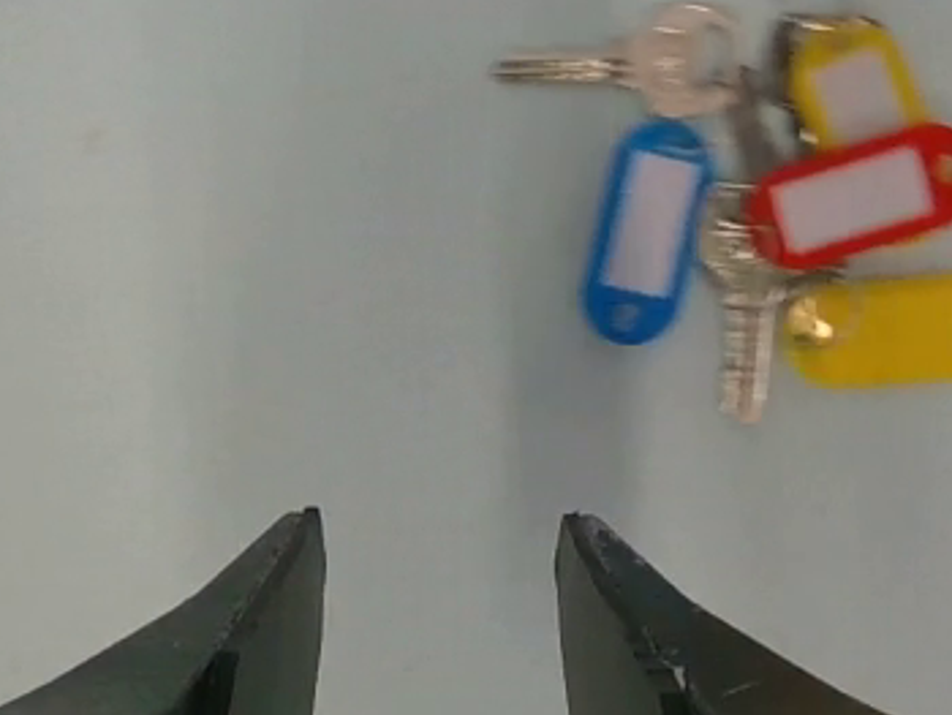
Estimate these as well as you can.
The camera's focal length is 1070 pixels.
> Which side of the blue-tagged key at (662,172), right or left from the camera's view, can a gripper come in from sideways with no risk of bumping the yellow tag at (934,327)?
left
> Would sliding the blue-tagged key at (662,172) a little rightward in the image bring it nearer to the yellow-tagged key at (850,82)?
yes
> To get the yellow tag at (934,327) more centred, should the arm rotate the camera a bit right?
yes
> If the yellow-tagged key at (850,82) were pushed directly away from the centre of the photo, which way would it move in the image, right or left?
right
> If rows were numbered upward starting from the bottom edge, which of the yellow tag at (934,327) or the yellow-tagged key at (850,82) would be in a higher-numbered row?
the yellow-tagged key
